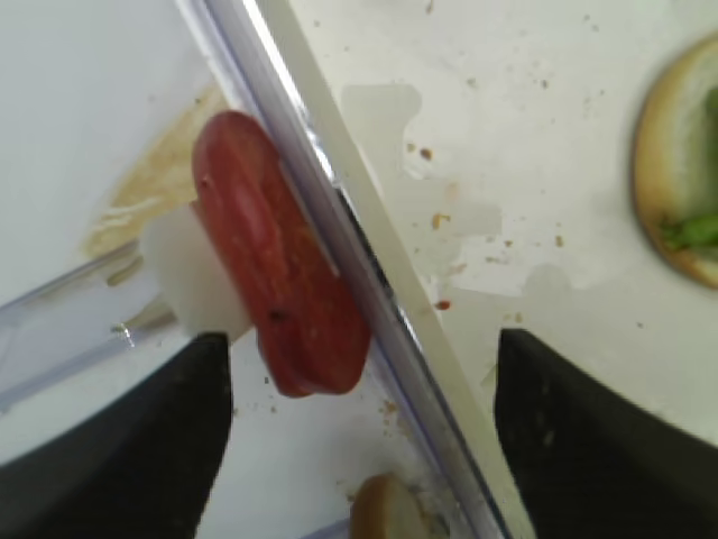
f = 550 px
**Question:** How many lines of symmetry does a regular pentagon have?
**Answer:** Five

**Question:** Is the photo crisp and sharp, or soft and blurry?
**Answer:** Soft and blurry

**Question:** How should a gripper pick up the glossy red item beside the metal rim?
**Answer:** Grip it gently so that it isn't squashed or torn.

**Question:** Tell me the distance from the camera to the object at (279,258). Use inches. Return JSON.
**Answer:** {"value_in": 5.8}

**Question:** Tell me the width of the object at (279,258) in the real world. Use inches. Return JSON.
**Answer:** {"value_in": 1.1}

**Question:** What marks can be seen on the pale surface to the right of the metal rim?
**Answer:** It is scattered with small brownish crumbs or specks.

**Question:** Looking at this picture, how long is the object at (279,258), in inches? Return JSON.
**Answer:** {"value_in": 3.4}

